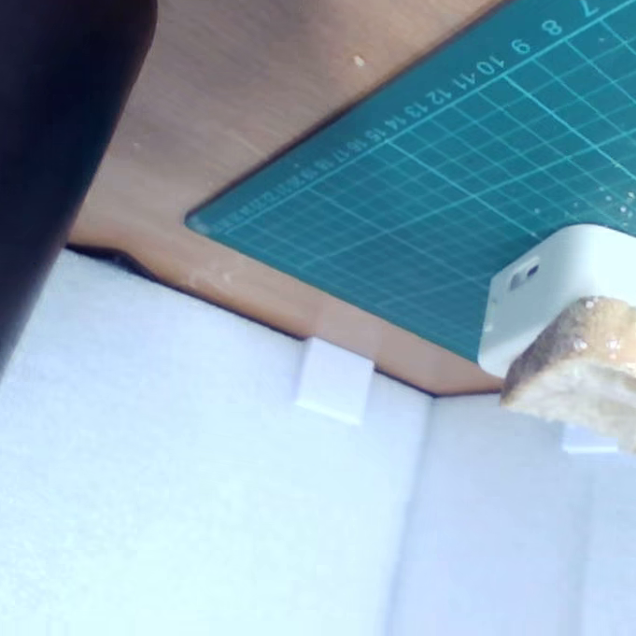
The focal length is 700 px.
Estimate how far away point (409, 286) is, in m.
0.478
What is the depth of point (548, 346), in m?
0.328
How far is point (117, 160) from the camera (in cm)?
41.3
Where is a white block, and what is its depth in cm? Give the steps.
Position in the image: (336, 371)
Edge pixels: (325, 414), (340, 349)
Span in pixels = √((340 - 325)² + (414 - 349)²) = 67 px
Physical span ≈ 6.2 cm
Depth = focal length · physical span / span in pixels = 700 · 6.2 / 67 = 64.8 cm
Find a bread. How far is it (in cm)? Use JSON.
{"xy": [557, 385], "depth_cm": 35.2}
